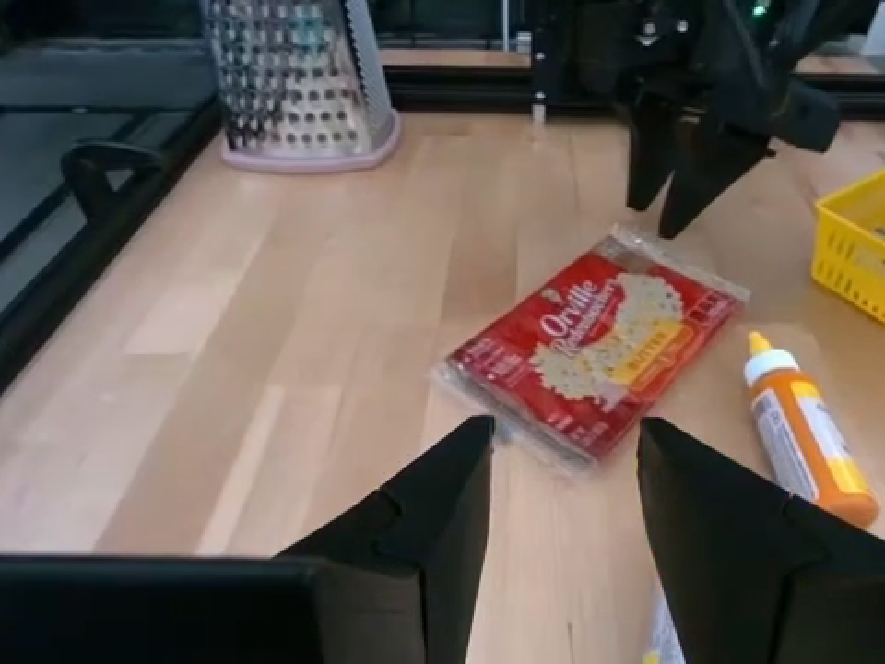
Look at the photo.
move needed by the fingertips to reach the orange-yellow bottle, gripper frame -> Your fingertips get to the orange-yellow bottle if you move the hand 0.128 m to the right, 0.090 m down and 0.134 m forward.
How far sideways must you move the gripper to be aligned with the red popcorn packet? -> For the fingers to line up with the red popcorn packet, the hand should shift 0.026 m to the right.
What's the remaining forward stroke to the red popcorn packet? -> The remaining forward travel before the fingers are even with the red popcorn packet is 0.218 m.
